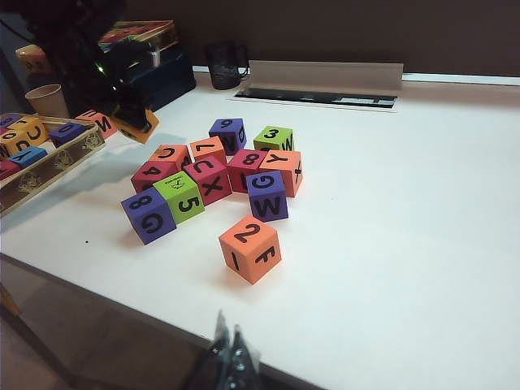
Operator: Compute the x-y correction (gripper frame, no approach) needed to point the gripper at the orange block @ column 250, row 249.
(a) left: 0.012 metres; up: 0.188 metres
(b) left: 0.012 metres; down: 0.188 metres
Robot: (b)
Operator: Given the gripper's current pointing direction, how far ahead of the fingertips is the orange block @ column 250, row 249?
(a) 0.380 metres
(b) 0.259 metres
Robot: (b)
